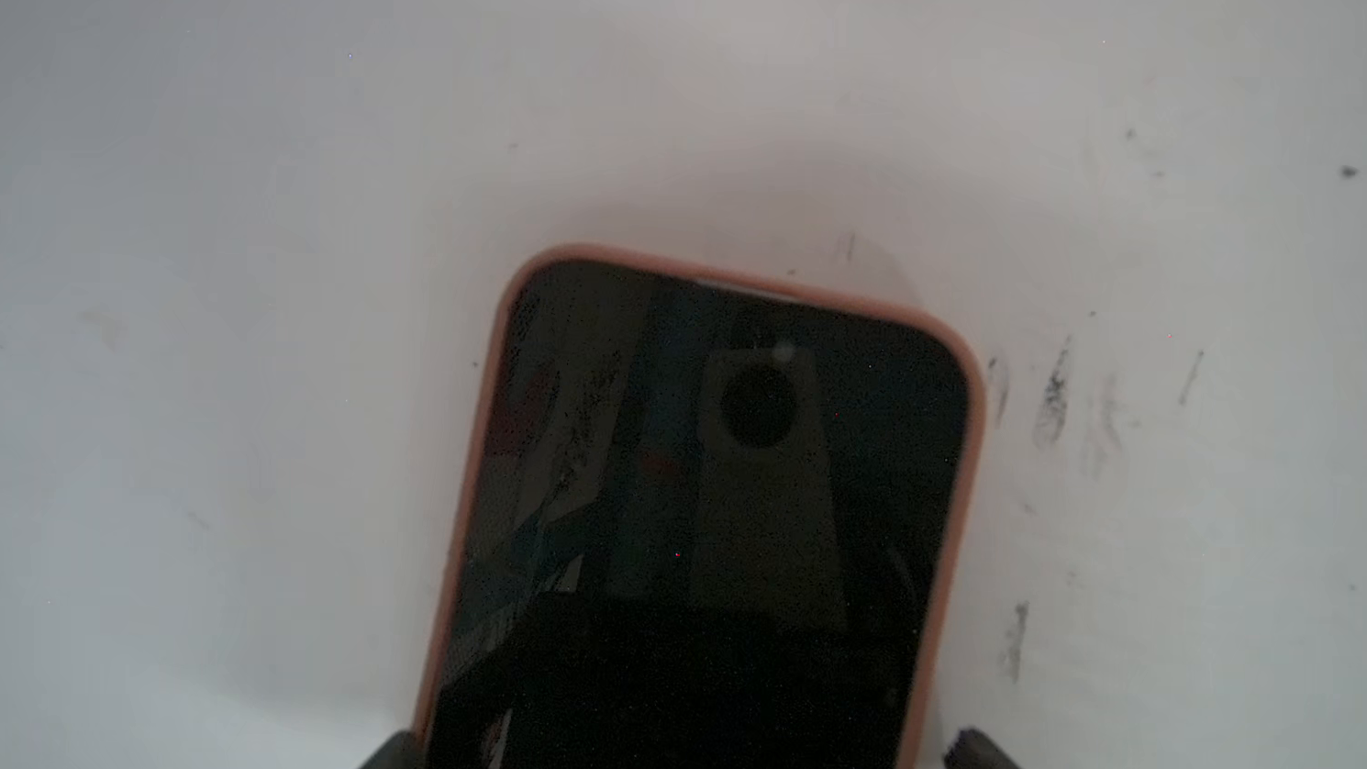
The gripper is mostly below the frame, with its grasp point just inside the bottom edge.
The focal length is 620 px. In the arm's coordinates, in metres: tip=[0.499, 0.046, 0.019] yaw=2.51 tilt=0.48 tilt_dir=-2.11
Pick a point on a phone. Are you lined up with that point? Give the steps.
Phone: pixel (727, 435)
Where the gripper would land: (678, 767)
Offset right in the image ≈ 0.007 m
Offset up in the image ≈ 0.048 m
Image right, in the arm's axes = (cos(yaw), sin(yaw)) = (cos(2.51), sin(2.51)) = (-0.807, 0.590)
Image up, in the arm's axes = (-sin(yaw), cos(yaw)) = (-0.590, -0.807)
Move = offset right × image right + offset up × image up = 0.007 × (-0.807, 0.590) + 0.048 × (-0.590, -0.807) = (-0.034, -0.035) m
Target = tip + move = (0.499, 0.046) + (-0.034, -0.035) = (0.465, 0.011) m
Length of the move = √((-0.034)² + (-0.035)²) = 0.049 m
Lined up (within 0.02 m)? 0.049 ≥ 0.02, so no
